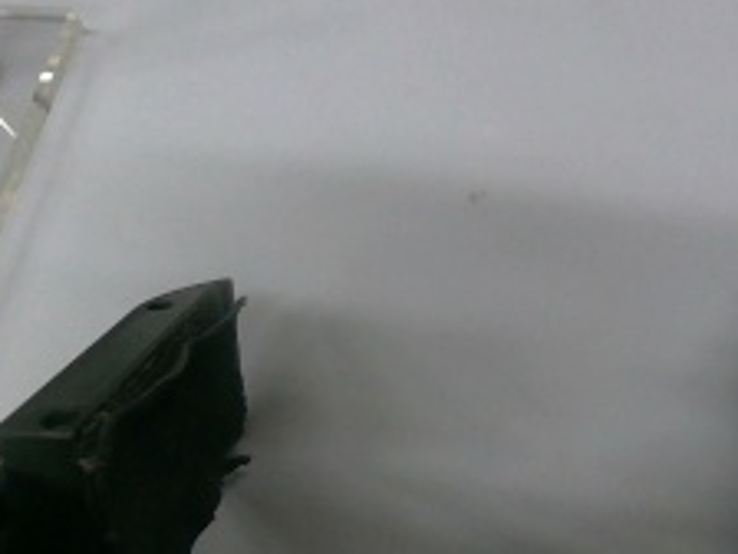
The distance from the camera to the spot at x=499, y=21 is 0.149 m.
Seen from the camera, the spot at x=110, y=268 lies at a depth of 0.131 m.
The camera sees the spot at x=518, y=542 at a depth of 0.102 m.
The spot at x=110, y=268 and the spot at x=499, y=21 sit about 0.091 m from each other.
The z-distance from the camera to the spot at x=439, y=133 is 0.137 m.
The range from the camera to the spot at x=663, y=420 is 0.107 m.
In terms of distance to the camera, between the spot at x=406, y=489 and the spot at x=143, y=281 the larger belongs to the spot at x=143, y=281.
The spot at x=406, y=489 and the spot at x=518, y=542 sit about 0.018 m from each other.
